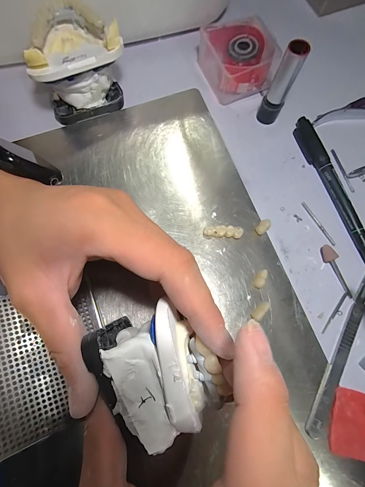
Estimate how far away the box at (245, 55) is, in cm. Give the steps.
Edges: (201, 70), (276, 42)
Real size ~ 7.6 cm
Apparent size = sqrt((276 - 201)**2 + (70 - 42)**2) = 80 px
Focal length ~ 250 px
Distance = focal length * real size / apparent size = 250 * 7.6 / 80 = 23.8 cm
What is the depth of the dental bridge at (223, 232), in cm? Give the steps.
Edges: (203, 230), (243, 232)
Real size ~ 3.4 cm
Apparent size = sqrt((243 - 203)**2 + (232 - 230)**2) = 40 px
Distance = focal length * real size / apparent size = 250 * 3.4 / 40 = 21.2 cm
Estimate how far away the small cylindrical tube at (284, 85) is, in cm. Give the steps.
Edges: (303, 39), (261, 124)
Real size ~ 7.9 cm
Apparent size = sqrt((303 - 261)**2 + (124 - 39)**2) = 95 px
Distance = focal length * real size / apparent size = 250 * 7.9 / 95 = 20.8 cm
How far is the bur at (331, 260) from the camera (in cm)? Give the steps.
Edges: (320, 248), (352, 296)
Real size ~ 4.5 cm
Apparent size = sqrt((352 - 320)**2 + (296 - 248)**2) = 58 px
Distance = focal length * real size / apparent size = 250 * 4.5 / 58 = 19.4 cm
